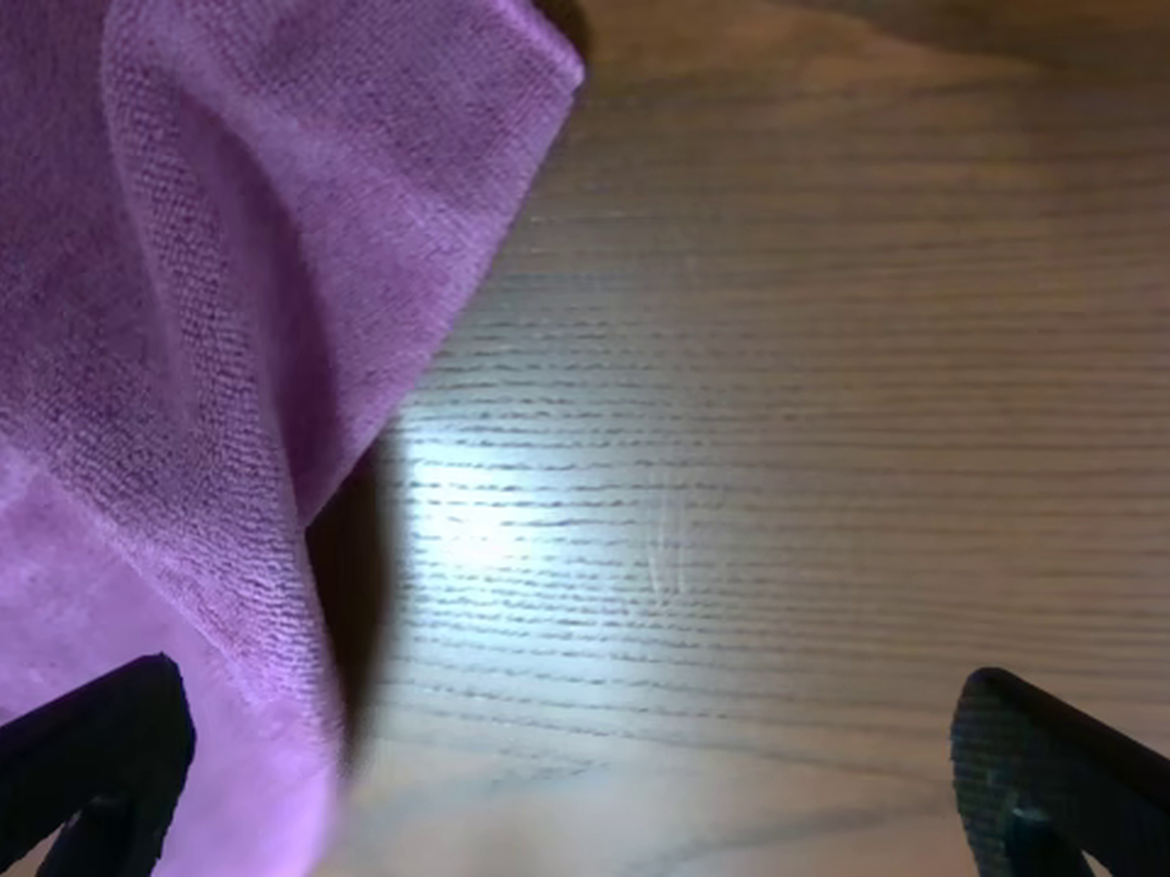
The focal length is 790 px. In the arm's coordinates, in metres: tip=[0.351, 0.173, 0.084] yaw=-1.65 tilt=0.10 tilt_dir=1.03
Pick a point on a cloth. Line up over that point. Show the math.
Cloth: pixel (157, 203)
Going straight down, the gripper lands at: (602, 430)
Error right in the image ≈ -0.084 m
Error up in the image ≈ 0.052 m
Image right, in the arm's axes = (cos(yaw), sin(yaw)) = (cos(-1.65), sin(-1.65)) = (-0.079, -0.997)
Image up, in the arm's axes = (-sin(yaw), cos(yaw)) = (0.997, -0.079)
Move = error right * image right + error up * image up = -0.084 * (-0.079, -0.997) + 0.052 * (0.997, -0.079) = (0.058, 0.080) m
Target = tip + move = (0.351, 0.173) + (0.058, 0.080) = (0.409, 0.253) m
Length of the move = sqrt(0.058^2 + 0.080^2) = 0.099 m
Lined up before moving (within 0.02 m)? 0.099 >= 0.02, so no
